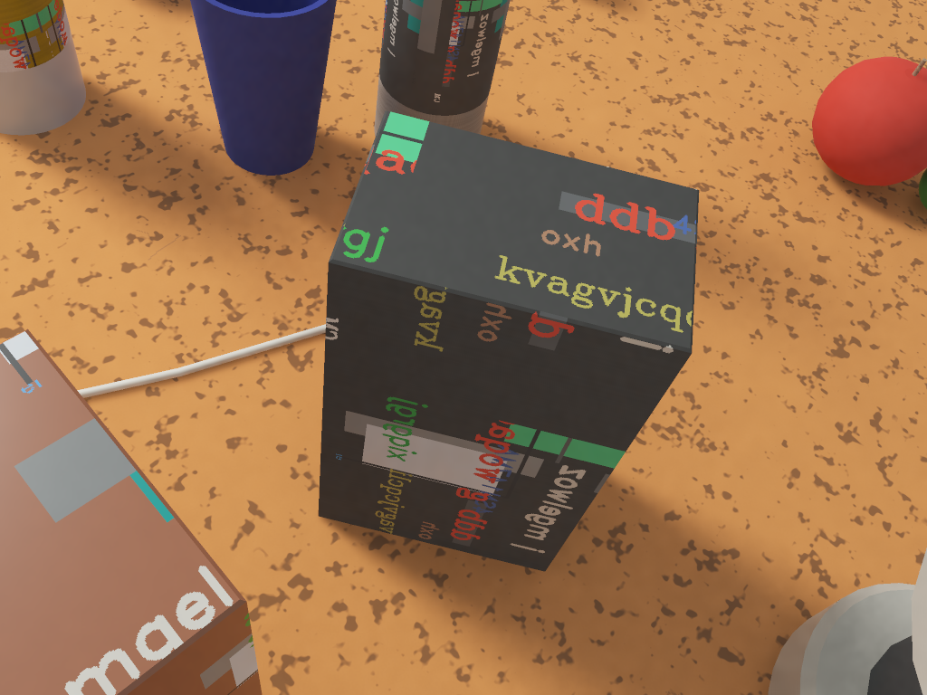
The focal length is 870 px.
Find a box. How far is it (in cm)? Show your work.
Pixel: (495, 337)
Endpoints: (327, 307), (664, 392)
Size in pixels = sqrt((664 - 327)**2 + (392 - 307)**2) = 348 px
Actual size ~ 9.6 cm
Distance from the camera = focal length * actual size / size in pixels = 870 * 9.6 / 348 = 24.0 cm
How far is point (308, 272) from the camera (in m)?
0.428
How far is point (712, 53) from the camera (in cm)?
58.3
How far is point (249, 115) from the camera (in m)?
0.421
